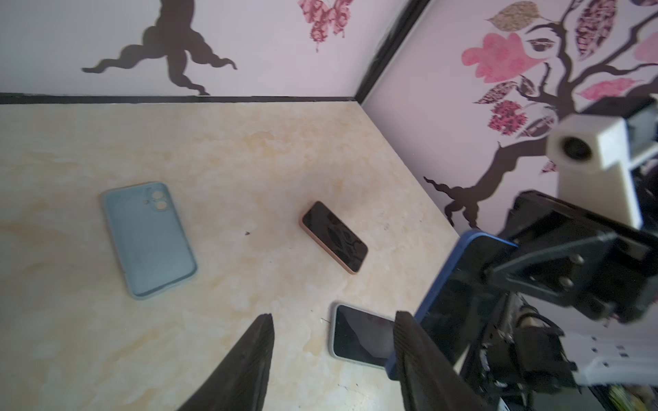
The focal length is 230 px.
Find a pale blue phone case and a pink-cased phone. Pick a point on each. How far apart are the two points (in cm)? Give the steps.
Pale blue phone case: at (147, 238), depth ≈ 31.3 cm
Pink-cased phone: at (334, 236), depth ≈ 45.9 cm
Gap in the image plane ≈ 25.7 cm
Depth gap = 45.9 − 31.3 = 14.6 cm
Distance = √(gap in the image plane² + depth gap²) = √(25.7² + 14.6²) = 29.6 cm
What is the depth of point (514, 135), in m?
0.62
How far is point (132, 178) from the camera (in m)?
0.34
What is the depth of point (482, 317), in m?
0.20
